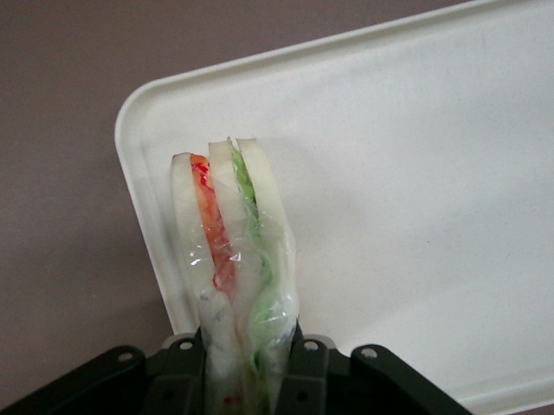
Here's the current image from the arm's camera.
### The spot at [231, 337] — depth (m)? Use a full sentence.
The spot at [231, 337] appears at a camera distance of 0.116 m.

### The plastic-wrapped sandwich at [232, 259] — depth (m)? Use a full sentence.
The plastic-wrapped sandwich at [232, 259] appears at a camera distance of 0.132 m.

### The spot at [157, 73] — depth (m)? Use a full sentence.
The spot at [157, 73] appears at a camera distance of 0.204 m.

